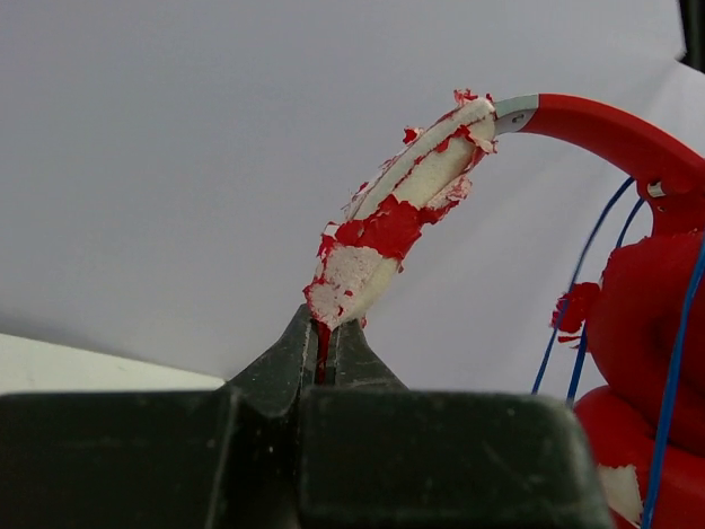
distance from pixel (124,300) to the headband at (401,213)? 59.4 centimeters
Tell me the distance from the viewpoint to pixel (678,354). 14.4 centimeters
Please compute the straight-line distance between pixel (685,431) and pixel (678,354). 2.5 centimeters
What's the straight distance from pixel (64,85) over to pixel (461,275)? 68.6 centimeters
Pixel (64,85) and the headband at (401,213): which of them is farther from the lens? pixel (64,85)
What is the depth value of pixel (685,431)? 14.3 centimeters
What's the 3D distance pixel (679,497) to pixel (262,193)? 52.3 centimeters
